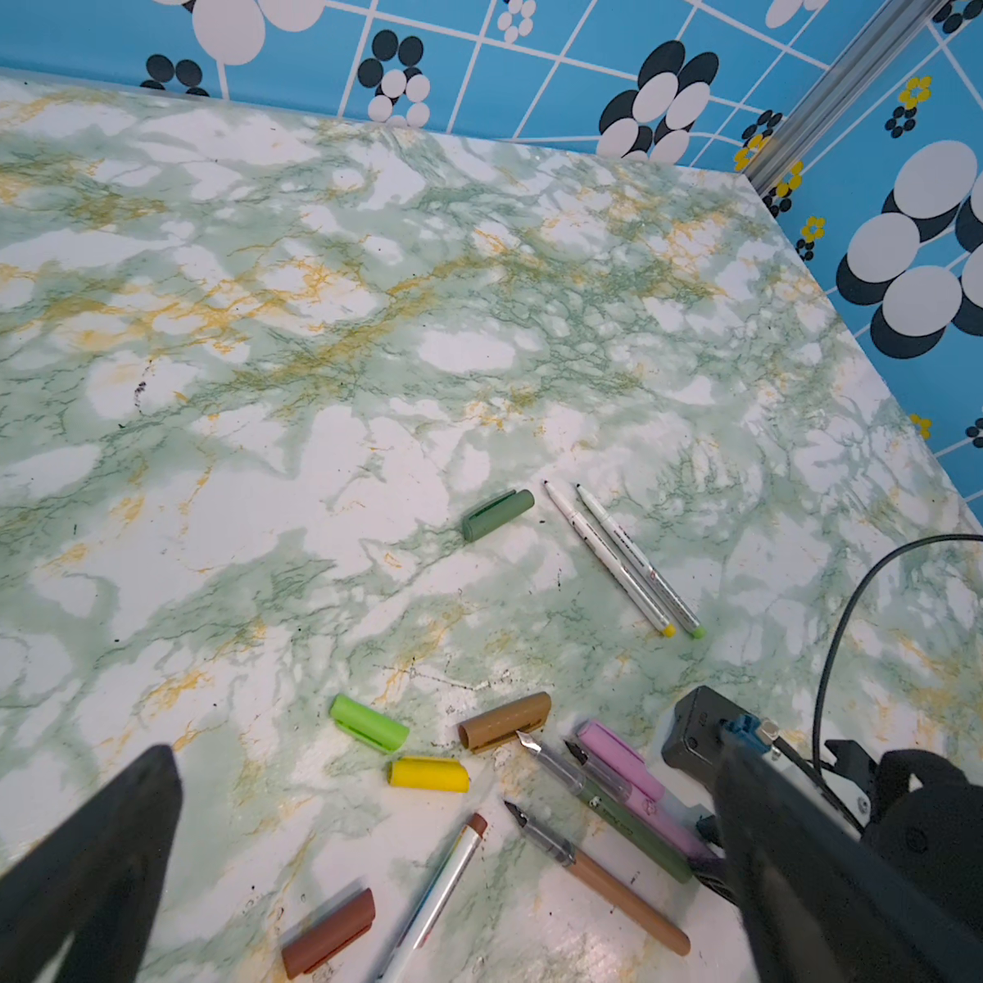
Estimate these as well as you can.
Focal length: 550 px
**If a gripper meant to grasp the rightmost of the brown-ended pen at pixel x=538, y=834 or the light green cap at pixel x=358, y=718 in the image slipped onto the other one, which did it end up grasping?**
the light green cap

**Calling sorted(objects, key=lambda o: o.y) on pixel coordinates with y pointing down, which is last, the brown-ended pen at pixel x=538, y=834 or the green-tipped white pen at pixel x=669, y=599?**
the brown-ended pen

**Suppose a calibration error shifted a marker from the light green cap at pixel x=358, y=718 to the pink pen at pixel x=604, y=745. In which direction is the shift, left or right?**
right

